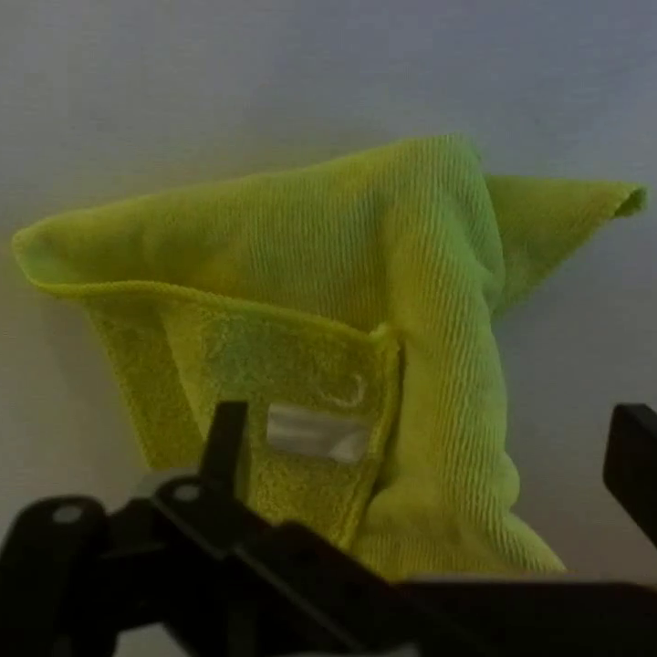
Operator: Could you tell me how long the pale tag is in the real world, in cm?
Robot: 4.0
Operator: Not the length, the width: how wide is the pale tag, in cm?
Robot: 1.9
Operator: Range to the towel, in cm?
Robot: 24.7
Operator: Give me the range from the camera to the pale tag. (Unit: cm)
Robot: 26.7
